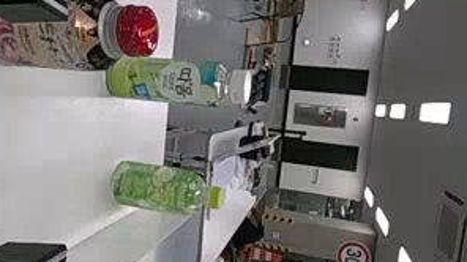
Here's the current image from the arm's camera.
How wide is the red cap at (138, 21), so I know how far to open the claw?
31 millimeters, roughly.
Quick one: depth of the red cap at (138, 21)?
I'd say 245 millimeters.
